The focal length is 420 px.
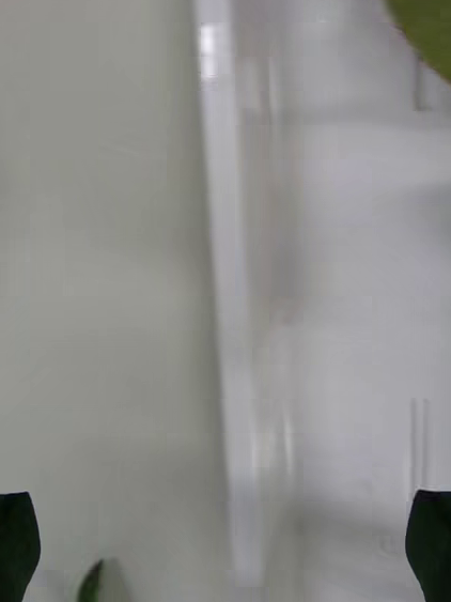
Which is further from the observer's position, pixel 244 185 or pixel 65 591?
pixel 65 591

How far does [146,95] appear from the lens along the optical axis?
0.187m

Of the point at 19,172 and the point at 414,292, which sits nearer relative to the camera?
the point at 414,292

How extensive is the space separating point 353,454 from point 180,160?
150 millimetres

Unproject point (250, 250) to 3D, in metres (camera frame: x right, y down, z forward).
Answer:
(0.011, -0.022, 0.183)

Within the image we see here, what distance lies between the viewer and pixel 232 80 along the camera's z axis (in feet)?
0.567

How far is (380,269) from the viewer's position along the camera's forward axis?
16.6cm

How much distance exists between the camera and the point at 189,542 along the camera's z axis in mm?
224

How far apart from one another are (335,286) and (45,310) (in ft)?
0.509

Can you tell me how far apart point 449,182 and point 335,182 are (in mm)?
40

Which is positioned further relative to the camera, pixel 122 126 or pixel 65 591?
pixel 65 591

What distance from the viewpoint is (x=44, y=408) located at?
0.242 m

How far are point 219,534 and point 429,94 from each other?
0.716 ft

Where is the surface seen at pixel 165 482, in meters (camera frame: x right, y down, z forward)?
(-0.032, 0.096, 0.222)

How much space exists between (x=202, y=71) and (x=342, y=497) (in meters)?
0.195

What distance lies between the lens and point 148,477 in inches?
8.86

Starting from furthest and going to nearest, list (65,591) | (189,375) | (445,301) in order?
1. (65,591)
2. (189,375)
3. (445,301)

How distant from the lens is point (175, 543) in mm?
227

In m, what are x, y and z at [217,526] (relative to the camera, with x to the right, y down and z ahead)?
(-0.004, 0.116, 0.216)

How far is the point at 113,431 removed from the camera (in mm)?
227

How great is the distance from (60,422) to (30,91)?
18.0 centimetres

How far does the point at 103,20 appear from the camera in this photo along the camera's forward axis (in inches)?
7.37

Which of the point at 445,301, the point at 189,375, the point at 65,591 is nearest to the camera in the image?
the point at 445,301
